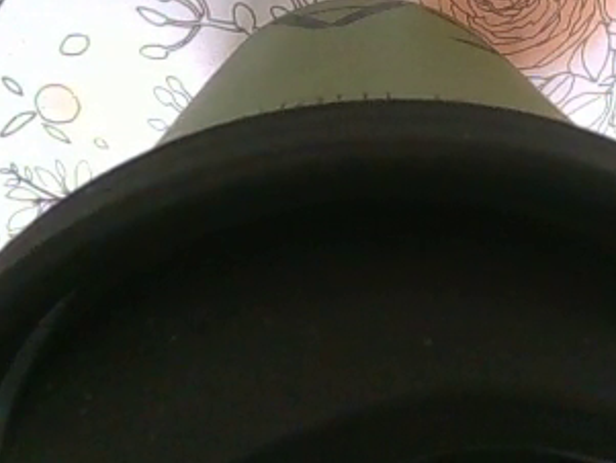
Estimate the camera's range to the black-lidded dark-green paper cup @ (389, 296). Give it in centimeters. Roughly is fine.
6 centimetres.
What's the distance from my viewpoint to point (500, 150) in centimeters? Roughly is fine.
6 centimetres.
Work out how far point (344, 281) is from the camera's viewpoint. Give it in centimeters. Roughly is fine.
6 centimetres.
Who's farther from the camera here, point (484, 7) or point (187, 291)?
Point (484, 7).
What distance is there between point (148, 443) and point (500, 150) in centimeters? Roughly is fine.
3 centimetres.
